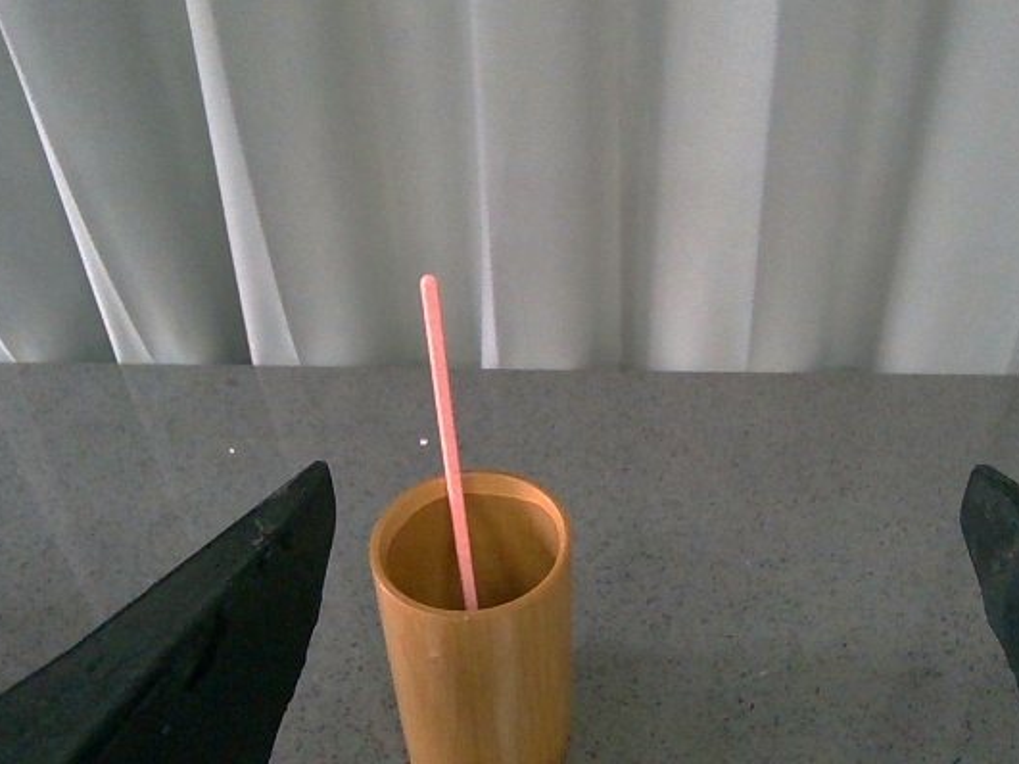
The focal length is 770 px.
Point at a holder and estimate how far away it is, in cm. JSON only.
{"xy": [476, 624], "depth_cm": 27.8}
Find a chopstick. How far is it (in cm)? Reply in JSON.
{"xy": [448, 427], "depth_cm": 32.8}
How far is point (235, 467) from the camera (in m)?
0.548
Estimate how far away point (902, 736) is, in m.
0.367
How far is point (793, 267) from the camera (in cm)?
59.4
